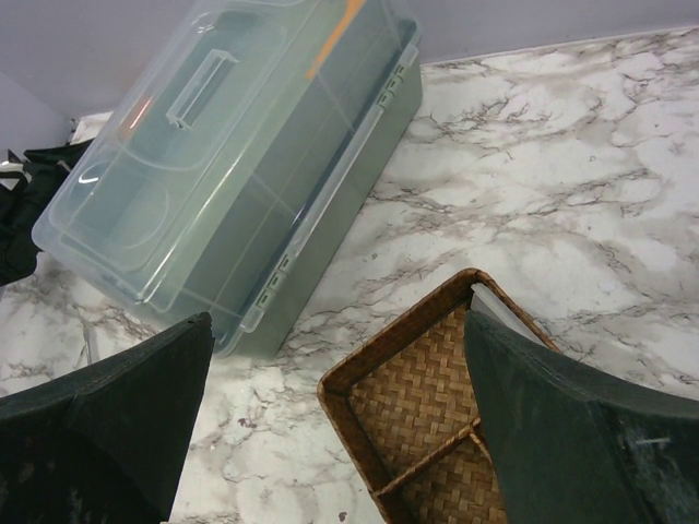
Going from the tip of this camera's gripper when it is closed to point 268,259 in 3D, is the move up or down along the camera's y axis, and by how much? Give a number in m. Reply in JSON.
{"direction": "up", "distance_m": 0.025}

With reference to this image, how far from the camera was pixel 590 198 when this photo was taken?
0.452 m

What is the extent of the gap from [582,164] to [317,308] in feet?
1.117

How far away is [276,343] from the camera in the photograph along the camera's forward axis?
1.592ft

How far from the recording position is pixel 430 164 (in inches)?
20.98

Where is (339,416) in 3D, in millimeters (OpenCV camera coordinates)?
(-13, 143, 403)

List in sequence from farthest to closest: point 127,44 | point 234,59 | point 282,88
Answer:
point 127,44, point 234,59, point 282,88

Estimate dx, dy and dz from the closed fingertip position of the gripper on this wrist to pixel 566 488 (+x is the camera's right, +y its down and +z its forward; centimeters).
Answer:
(4.4, 2.1, -7.2)

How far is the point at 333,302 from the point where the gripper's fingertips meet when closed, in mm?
359

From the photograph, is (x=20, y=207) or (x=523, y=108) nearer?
(x=523, y=108)

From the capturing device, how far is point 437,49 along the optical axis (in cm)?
57.5

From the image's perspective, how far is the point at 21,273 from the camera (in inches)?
23.45

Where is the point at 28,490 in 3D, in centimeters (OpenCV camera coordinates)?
(-5.1, 3.5, 6.6)

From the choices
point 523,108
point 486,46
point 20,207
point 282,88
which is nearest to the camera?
point 282,88

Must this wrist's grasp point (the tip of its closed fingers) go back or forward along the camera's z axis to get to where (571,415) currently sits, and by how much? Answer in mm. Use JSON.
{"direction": "back", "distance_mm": 75}

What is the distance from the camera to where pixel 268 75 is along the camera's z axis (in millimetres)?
387

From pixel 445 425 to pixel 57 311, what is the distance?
0.604 meters

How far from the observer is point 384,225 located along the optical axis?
20.57 inches

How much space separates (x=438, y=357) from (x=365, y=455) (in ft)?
0.401

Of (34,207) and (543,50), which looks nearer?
(543,50)

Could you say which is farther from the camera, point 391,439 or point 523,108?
point 523,108

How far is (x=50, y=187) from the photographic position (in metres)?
0.644

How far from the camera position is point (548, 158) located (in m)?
0.484

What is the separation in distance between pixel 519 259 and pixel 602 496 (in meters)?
0.412

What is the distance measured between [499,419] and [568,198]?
0.415 m

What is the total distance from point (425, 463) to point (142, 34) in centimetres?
69.2

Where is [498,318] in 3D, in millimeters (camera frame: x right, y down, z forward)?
(131, 48, 386)
